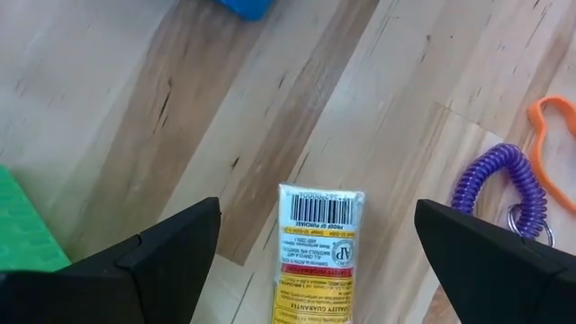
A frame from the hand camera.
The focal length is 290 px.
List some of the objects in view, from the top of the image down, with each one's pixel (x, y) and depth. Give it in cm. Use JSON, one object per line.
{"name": "orange plastic scissors", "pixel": [563, 103], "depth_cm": 14.5}
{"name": "purple spiral keychain", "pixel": [526, 219], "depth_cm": 13.6}
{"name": "yellow and white box", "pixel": [319, 237], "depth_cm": 11.9}
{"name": "green plastic block", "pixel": [26, 243], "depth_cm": 11.6}

